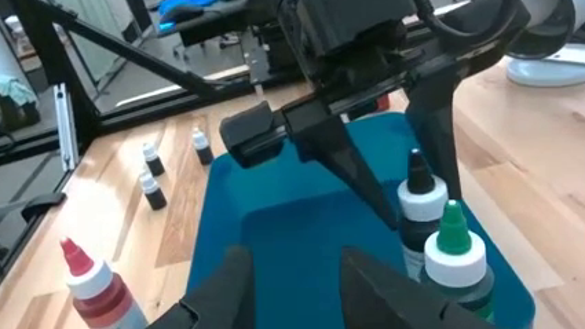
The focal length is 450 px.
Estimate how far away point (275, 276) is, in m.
0.378
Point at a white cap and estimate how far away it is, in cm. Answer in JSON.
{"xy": [456, 271], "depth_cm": 20.5}
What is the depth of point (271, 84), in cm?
75.0
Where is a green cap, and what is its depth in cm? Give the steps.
Position in the image: (453, 237)
Opposite edges: (454, 200), (454, 253)
Apparent size = 253 - 200 = 53 px
True size ~ 2.5 cm
Distance from the camera = focal length * true size / apparent size = 450 * 2.5 / 53 = 21.2 cm
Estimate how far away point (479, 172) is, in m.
0.415
